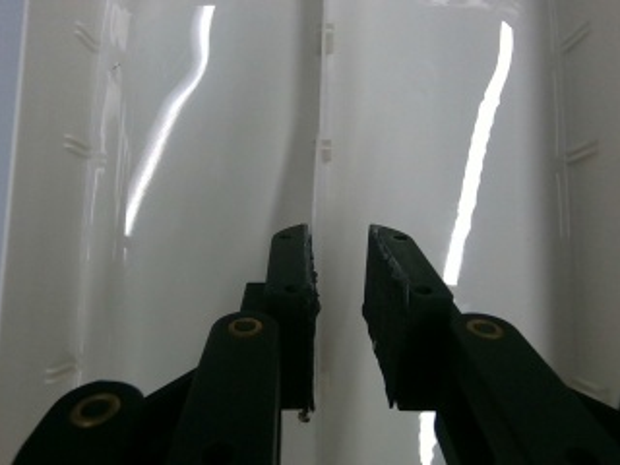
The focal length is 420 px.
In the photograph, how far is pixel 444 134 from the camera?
234 mm

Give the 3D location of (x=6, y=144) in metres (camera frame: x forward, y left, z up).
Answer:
(0.258, 0.191, 0.056)

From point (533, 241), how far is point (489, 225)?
0.078 ft

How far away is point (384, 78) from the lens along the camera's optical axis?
9.03 inches

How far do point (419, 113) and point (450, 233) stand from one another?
68mm

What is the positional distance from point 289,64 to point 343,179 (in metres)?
0.067

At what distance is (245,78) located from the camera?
21.8cm

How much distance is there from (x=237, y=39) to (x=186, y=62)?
0.095 feet

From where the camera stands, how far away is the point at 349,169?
8.86 inches

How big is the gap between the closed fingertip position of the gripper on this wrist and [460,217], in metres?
0.141

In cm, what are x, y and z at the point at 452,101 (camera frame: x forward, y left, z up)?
(23.5, -7.9, 7.3)

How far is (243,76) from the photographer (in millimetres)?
218

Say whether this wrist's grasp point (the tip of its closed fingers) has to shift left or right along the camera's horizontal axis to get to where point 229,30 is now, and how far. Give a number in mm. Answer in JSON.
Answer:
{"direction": "left", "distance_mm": 50}

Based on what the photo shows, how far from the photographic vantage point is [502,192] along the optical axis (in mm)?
233

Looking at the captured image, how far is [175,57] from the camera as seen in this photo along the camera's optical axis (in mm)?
217

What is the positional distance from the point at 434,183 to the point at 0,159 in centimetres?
26.4

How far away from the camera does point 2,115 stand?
0.852 feet

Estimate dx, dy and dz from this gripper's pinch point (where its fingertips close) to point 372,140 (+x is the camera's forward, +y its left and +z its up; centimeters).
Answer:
(11.5, -2.6, 5.6)

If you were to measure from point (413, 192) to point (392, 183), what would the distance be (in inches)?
0.51

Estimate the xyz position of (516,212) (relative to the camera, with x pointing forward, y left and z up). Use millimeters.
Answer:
(230, -112, 11)

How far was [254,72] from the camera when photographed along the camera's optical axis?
0.219 meters
